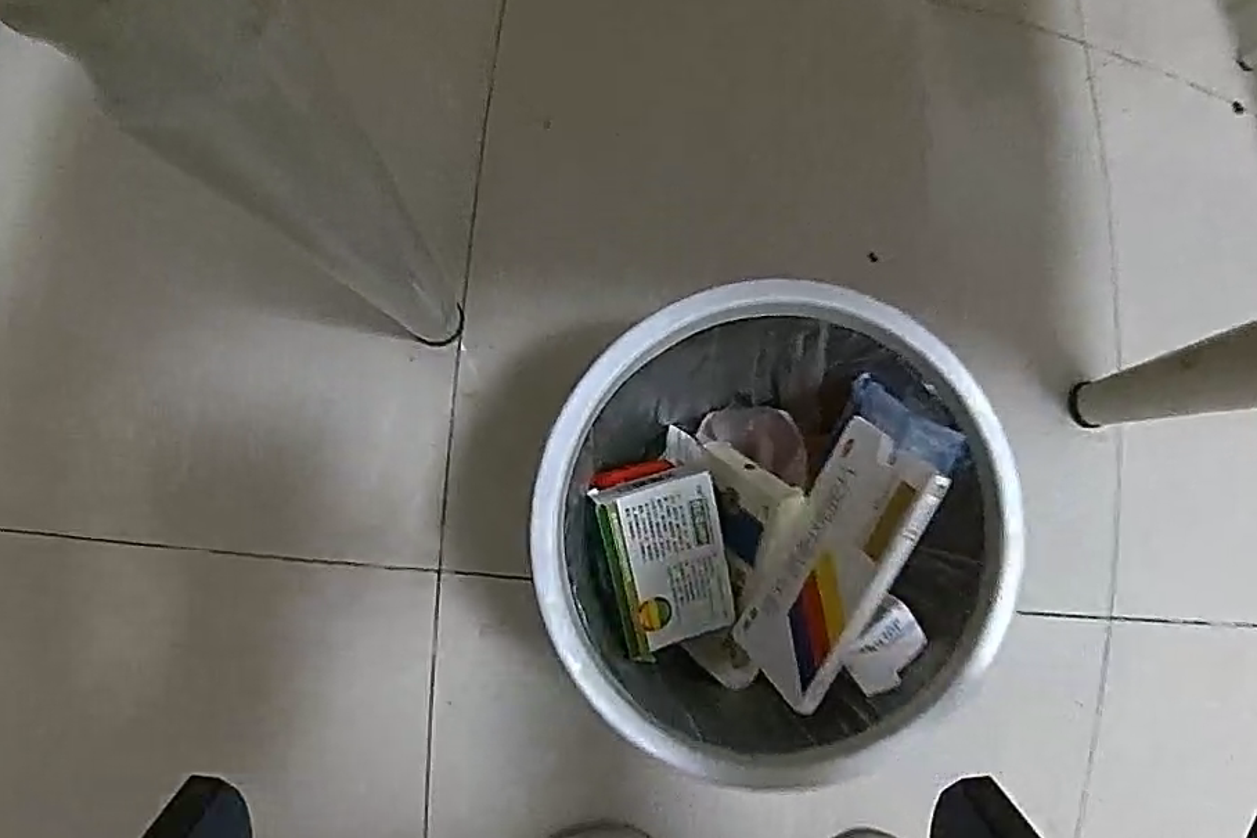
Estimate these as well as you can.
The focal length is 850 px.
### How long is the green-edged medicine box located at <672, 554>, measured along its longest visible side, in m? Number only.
0.096

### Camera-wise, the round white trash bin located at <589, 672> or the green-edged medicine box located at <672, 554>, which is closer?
round white trash bin

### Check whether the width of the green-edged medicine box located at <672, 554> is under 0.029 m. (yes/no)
No

